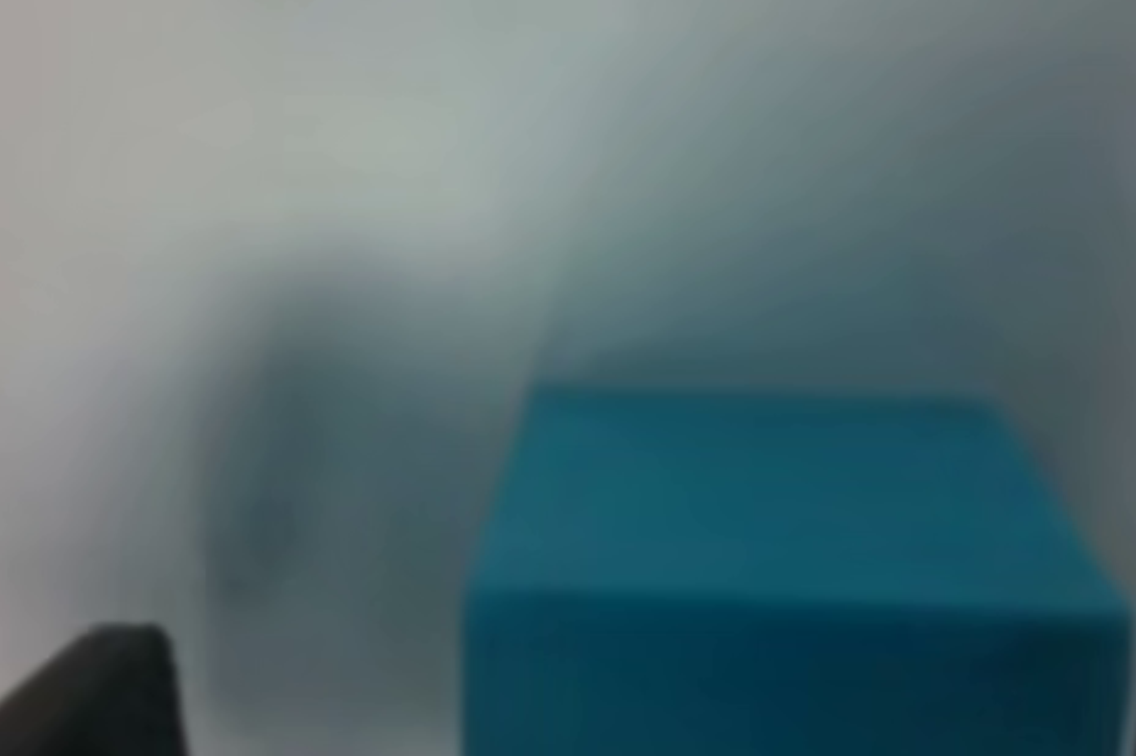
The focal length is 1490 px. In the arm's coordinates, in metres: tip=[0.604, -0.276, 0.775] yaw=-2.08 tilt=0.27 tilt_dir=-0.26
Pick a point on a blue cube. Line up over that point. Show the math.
Blue cube: at (794, 647)
Going straight down, the gripper lands at: (633, 678)
Offset right in the image ~ 0.010 m
Offset up in the image ~ 0.010 m
Image right, in the arm's axes = (cos(yaw), sin(yaw)) = (cos(-2.08), sin(-2.08)) = (-0.487, -0.873)
Image up, in the arm's axes = (-sin(yaw), cos(yaw)) = (0.873, -0.487)
Move = offset right * image right + offset up * image up = 0.010 * (-0.487, -0.873) + 0.010 * (0.873, -0.487) = (0.004, -0.014) m
Target = tip + move = (0.604, -0.276) + (0.004, -0.014) = (0.608, -0.290) m
Length of the move = sqrt(0.004**2 + (-0.014)**2) = 0.015 m
Lined up already (within 0.02 m)? 0.015 < 0.02, so yes
